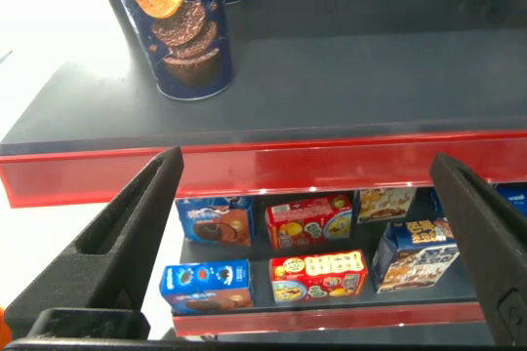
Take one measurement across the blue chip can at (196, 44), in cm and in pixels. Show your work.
Actual size ≈ 5.9 cm
Edge pixels: (147, 51), (228, 41)
Apparent size = √((228 − 147)² + (51 − 41)²) = 82 px
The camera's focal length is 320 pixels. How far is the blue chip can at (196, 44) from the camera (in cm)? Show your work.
Depth = focal length × actual size / apparent size = 320 × 5.9 / 82 = 23.0 cm
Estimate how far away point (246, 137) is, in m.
0.226
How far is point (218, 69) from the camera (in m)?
0.245
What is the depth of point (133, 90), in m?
0.262
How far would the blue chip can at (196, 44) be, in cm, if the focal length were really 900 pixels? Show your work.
Depth = focal length × actual size / apparent size = 900 × 5.9 / 82 = 64.8 cm
